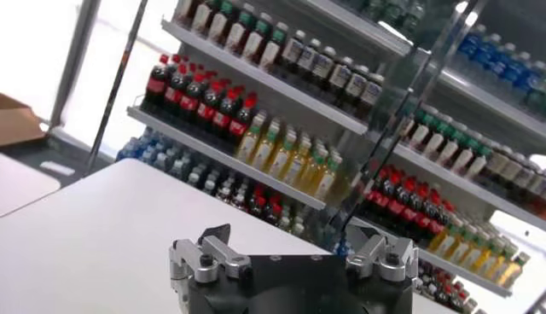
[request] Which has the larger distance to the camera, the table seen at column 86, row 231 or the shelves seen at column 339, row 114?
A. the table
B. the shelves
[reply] B. the shelves
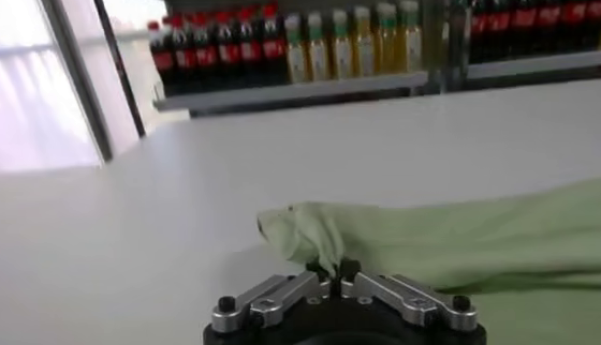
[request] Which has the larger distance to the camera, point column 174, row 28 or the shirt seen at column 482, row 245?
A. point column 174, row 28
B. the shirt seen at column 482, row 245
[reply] A. point column 174, row 28
